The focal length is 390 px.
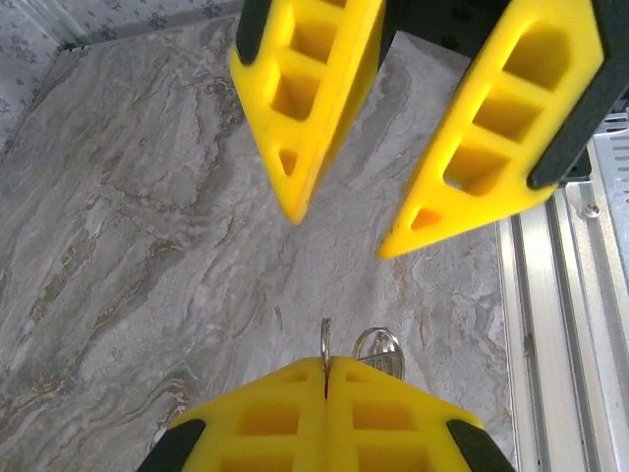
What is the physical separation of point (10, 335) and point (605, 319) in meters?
0.603

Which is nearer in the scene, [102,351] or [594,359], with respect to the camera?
[594,359]

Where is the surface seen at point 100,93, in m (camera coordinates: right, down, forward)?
(-0.348, -0.227, 0.608)

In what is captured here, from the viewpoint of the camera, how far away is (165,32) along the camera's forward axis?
631 millimetres

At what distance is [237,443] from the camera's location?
0.059 m

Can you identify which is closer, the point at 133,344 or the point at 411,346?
the point at 411,346

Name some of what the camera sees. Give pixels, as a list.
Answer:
- keyring [325,343]

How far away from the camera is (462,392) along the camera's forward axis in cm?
29.6

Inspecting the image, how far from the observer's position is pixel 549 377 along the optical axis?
284mm

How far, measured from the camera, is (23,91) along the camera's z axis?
67.3 centimetres

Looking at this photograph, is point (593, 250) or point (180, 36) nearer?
point (593, 250)

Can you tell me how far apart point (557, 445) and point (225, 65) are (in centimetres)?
56.8

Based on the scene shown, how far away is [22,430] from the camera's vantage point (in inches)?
15.28

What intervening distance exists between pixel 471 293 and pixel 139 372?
32.4 cm

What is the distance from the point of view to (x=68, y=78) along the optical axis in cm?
65.7

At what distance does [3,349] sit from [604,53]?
581 mm

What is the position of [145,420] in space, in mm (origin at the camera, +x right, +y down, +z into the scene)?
(-162, 171, 357)

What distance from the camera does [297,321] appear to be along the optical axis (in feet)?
1.174
